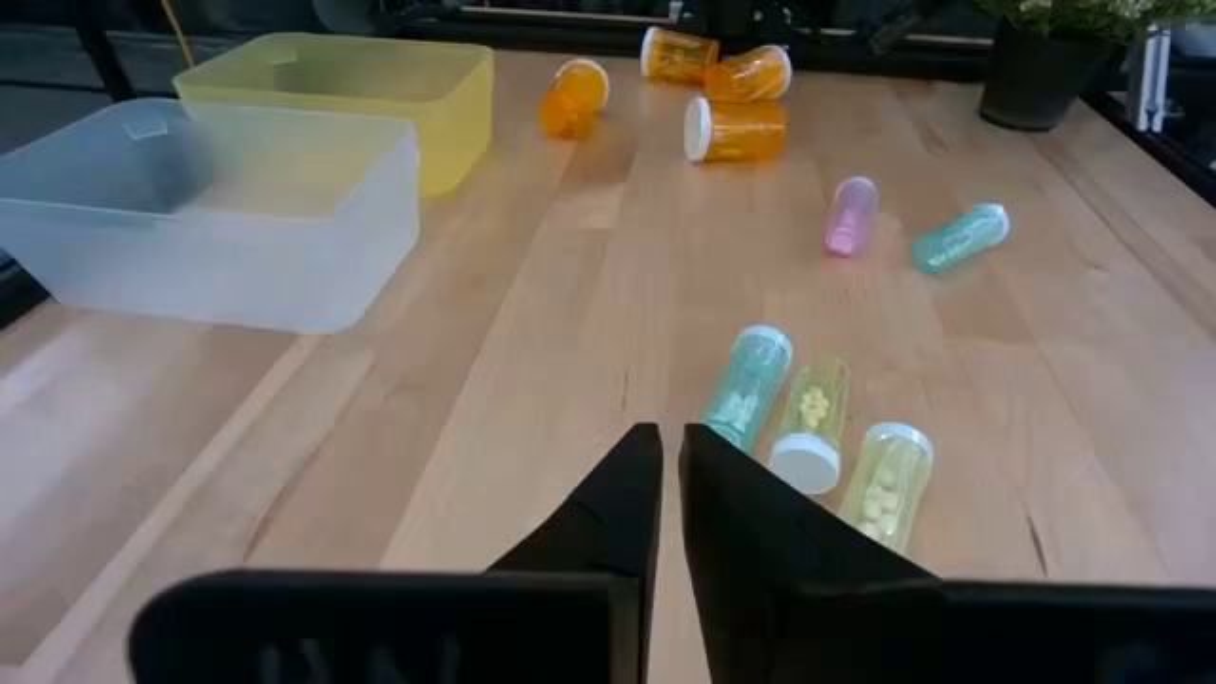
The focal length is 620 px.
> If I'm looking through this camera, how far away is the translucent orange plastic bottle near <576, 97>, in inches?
20.3 in
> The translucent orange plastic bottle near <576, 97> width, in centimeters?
4.3 cm
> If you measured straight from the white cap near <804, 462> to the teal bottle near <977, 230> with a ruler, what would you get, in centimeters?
23.1 cm
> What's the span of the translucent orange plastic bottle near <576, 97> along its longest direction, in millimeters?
72 mm
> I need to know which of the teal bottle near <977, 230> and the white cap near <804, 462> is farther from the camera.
the teal bottle
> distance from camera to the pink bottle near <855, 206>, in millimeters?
393 mm
